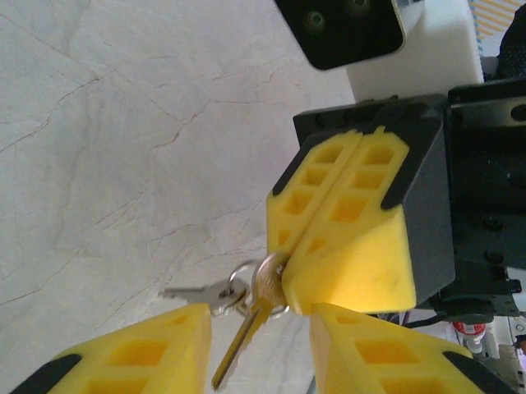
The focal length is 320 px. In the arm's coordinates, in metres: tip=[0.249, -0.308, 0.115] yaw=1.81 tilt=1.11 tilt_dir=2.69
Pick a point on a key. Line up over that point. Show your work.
Key: at (267, 290)
Spot straight below the gripper: (97, 313)
Offset right in the picture ≈ -0.004 m
Offset up in the picture ≈ 0.007 m
Picture right, in the arm's axes = (cos(yaw), sin(yaw)) = (cos(1.81), sin(1.81)) = (-0.237, 0.972)
Picture up, in the arm's axes = (-sin(yaw), cos(yaw)) = (-0.972, -0.237)
Move = offset right · picture right + offset up · picture up = -0.004 · (-0.237, 0.972) + 0.007 · (-0.972, -0.237) = (-0.006, -0.006) m
Goal = tip + move = (0.249, -0.308) + (-0.006, -0.006) = (0.243, -0.314) m
Length of the move = √((-0.006)² + (-0.006)²) = 0.008 m
Already lined up (within 0.02 m)? 0.008 < 0.02, so yes
